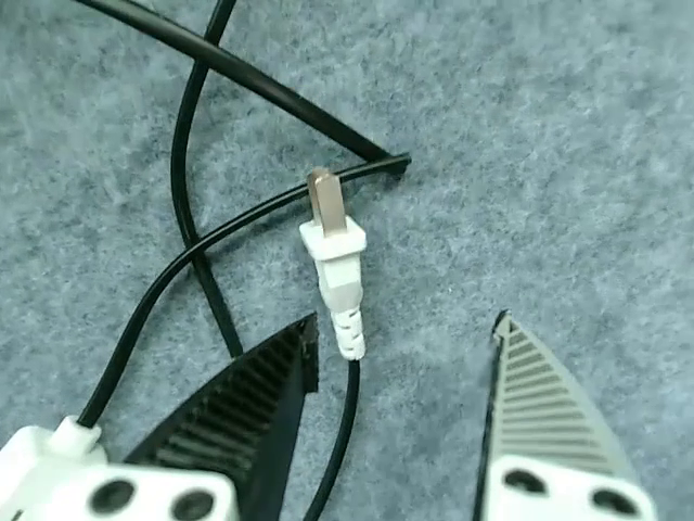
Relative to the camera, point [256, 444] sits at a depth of 9 cm.
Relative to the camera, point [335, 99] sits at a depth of 14 cm.
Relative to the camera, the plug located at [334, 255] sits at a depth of 12 cm.
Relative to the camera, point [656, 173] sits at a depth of 14 cm.
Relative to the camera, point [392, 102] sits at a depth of 14 cm.
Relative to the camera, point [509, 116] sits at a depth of 14 cm.
